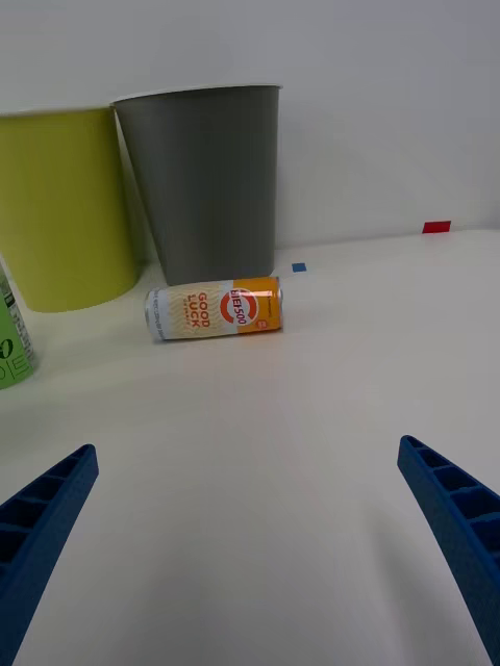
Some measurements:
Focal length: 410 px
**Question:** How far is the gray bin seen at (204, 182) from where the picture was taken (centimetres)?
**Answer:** 45.8 cm from the camera.

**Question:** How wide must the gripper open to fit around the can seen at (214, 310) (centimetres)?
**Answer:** Just about 5.5 cm.

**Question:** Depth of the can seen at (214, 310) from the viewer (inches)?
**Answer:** Approximately 15.4 in.

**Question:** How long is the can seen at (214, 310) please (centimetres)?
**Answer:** 13.2 cm, roughly.

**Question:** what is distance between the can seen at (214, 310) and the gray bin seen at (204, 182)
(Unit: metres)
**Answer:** Approximately 0.163 m.

